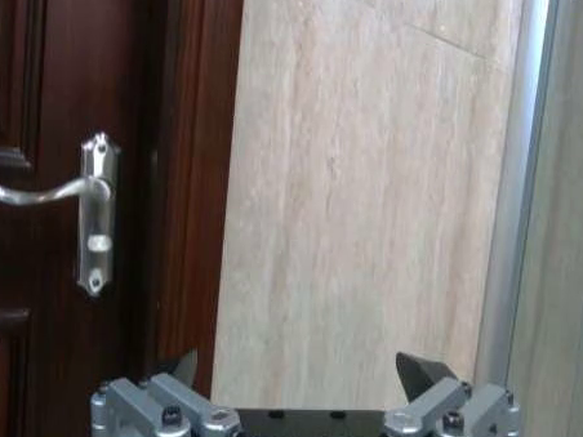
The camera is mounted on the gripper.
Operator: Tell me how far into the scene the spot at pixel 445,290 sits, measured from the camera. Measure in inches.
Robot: 25.8 in.
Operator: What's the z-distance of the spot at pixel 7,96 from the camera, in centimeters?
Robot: 43.8 cm.
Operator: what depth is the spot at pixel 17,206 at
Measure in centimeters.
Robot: 44.9 cm.
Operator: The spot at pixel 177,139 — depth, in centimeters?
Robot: 43.0 cm.
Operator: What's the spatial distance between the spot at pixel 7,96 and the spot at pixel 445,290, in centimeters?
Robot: 61.3 cm.
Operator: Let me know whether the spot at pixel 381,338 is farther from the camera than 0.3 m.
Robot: Yep.
